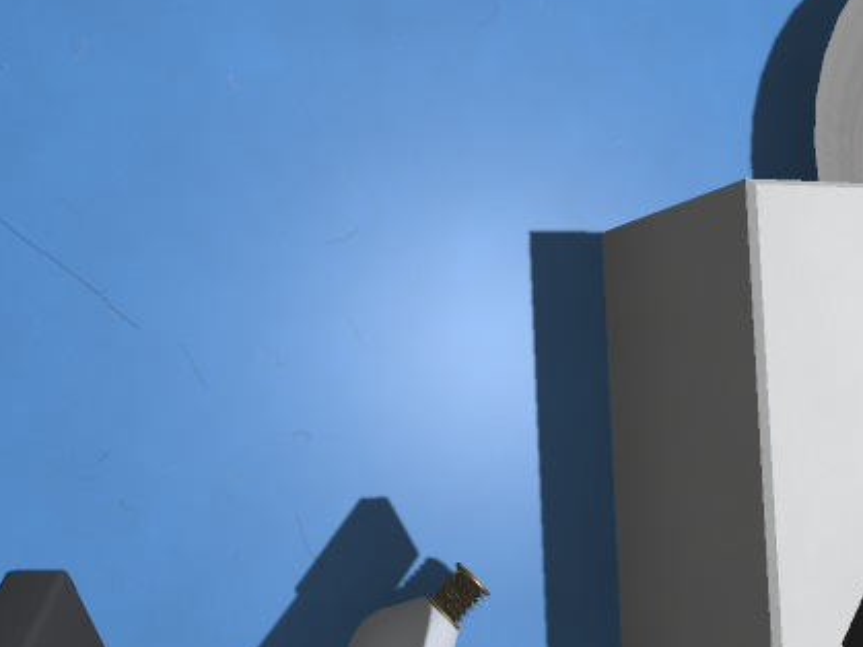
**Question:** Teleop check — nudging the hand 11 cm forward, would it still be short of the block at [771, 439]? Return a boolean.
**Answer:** False

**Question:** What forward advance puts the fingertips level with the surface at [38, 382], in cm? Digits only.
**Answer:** 7.7

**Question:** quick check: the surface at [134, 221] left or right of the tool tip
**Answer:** left

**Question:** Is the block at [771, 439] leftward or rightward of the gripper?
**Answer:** right

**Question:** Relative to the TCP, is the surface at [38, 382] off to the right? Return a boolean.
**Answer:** False

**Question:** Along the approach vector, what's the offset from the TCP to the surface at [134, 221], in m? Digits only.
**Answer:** 0.106

